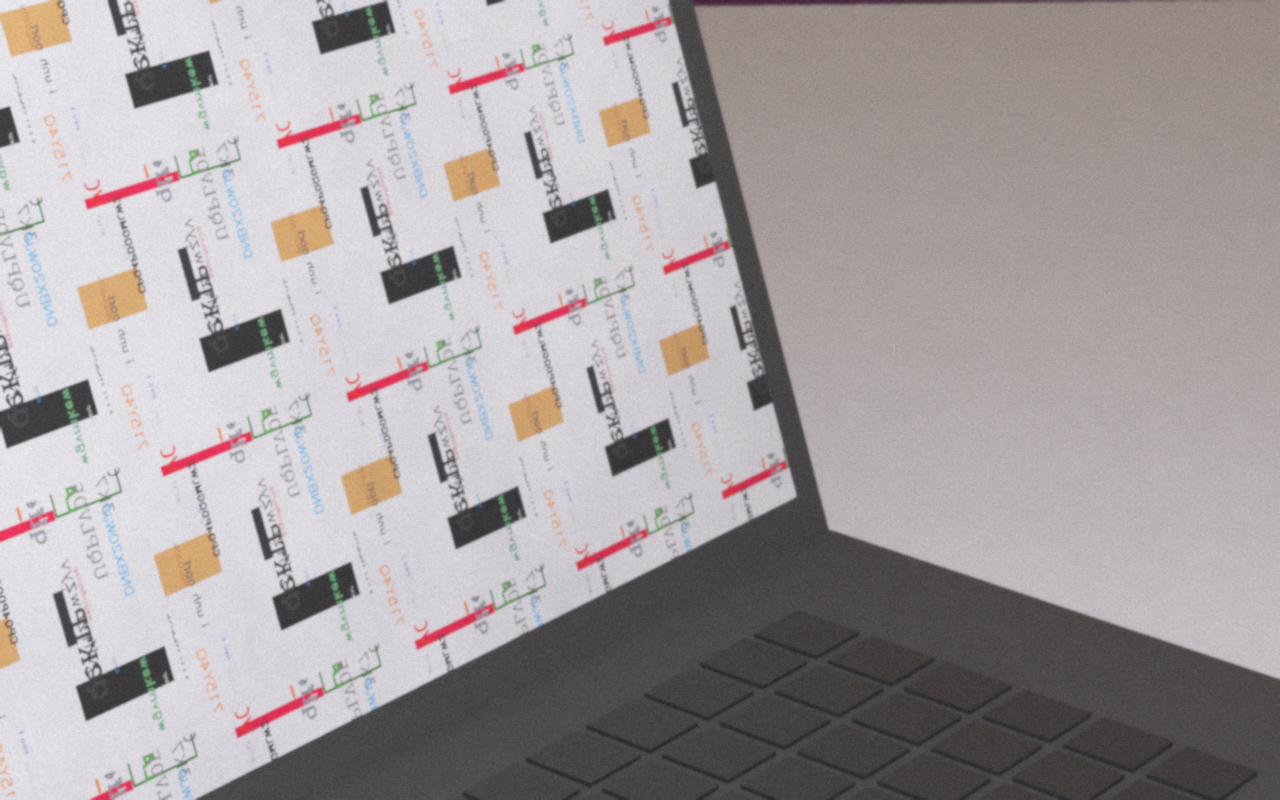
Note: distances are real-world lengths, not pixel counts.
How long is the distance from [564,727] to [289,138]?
0.422 feet

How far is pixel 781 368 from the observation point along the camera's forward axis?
801 millimetres

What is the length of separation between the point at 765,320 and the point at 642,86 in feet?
0.20

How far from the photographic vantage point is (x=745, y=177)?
1.08 meters

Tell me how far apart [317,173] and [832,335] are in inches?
11.25

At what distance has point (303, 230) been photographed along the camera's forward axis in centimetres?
69.2

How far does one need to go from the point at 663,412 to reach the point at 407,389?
0.08 meters

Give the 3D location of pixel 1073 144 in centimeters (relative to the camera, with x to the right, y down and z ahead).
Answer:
(13.7, -8.1, 112.7)

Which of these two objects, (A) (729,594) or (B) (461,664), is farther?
(A) (729,594)

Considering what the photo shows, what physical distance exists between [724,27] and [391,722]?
580mm

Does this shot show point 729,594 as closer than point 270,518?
No

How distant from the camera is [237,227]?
67.9 centimetres

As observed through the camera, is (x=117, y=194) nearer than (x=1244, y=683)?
Yes

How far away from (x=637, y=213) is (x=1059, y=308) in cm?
24.6

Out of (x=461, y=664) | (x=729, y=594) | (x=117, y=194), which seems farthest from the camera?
(x=729, y=594)

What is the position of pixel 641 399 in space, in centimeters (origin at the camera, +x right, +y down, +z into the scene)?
(0.0, 0.0, 76.3)

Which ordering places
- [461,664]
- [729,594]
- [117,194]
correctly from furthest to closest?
[729,594] > [461,664] > [117,194]

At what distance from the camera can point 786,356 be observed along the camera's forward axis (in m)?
0.94

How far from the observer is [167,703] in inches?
25.72

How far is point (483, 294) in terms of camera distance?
2.391ft

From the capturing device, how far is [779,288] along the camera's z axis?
3.248ft

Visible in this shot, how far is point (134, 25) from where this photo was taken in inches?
26.16

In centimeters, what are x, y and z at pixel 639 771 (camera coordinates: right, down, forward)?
(0.0, 7.2, 69.0)
